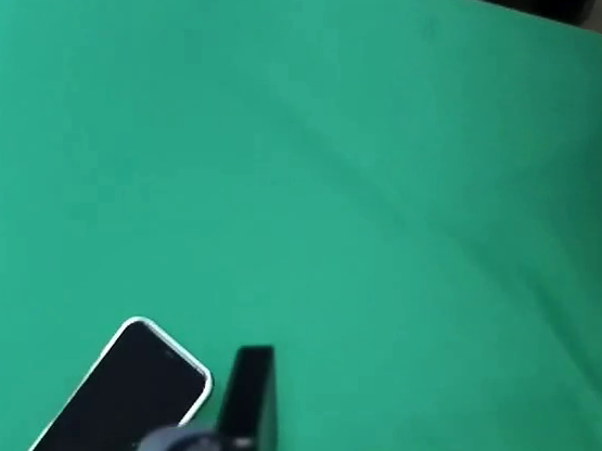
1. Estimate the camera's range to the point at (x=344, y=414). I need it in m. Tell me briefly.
Around 0.502 metres.
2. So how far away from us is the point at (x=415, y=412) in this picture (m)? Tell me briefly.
0.492 metres from the camera.
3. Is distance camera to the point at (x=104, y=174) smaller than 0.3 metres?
No.
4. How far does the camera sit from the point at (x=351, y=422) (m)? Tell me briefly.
Close to 0.500 metres.
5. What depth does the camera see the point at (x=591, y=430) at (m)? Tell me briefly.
The camera is 0.469 metres from the point at (x=591, y=430).
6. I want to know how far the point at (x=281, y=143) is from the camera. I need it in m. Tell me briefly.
Roughly 0.531 metres from the viewpoint.
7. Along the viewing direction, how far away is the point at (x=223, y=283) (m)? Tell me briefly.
It's 0.529 metres away.
